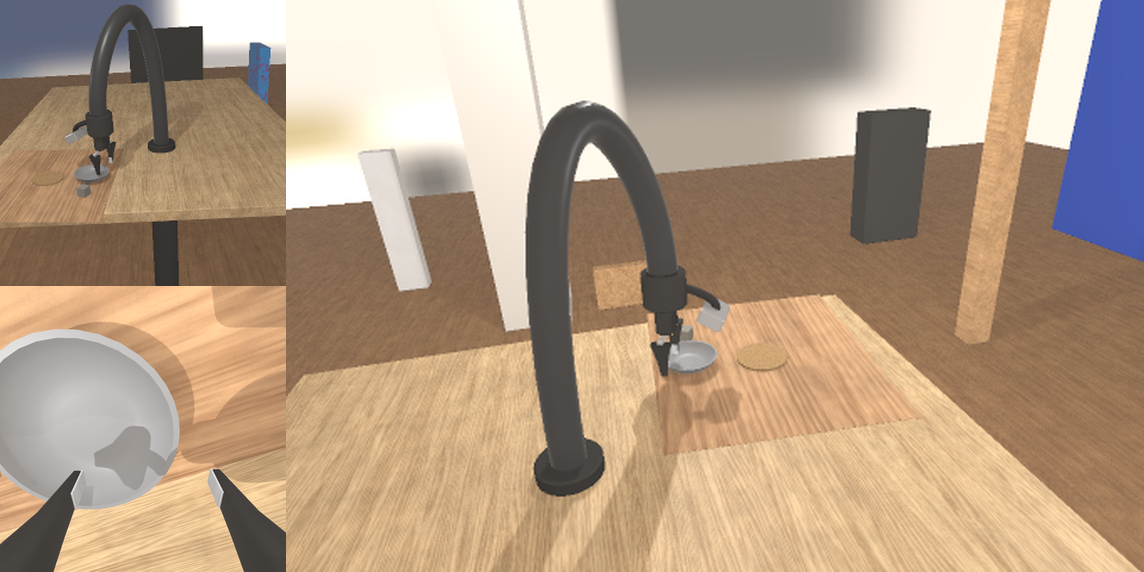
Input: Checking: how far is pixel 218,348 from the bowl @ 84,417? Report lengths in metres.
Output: about 0.082 meters
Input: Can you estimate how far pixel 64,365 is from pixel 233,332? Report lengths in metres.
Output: about 0.086 meters
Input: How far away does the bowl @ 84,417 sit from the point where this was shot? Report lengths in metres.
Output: about 0.107 meters
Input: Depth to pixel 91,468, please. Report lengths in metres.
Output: about 0.122 meters
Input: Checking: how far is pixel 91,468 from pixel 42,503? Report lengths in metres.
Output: about 0.056 meters
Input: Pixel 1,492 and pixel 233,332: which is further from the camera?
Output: pixel 1,492
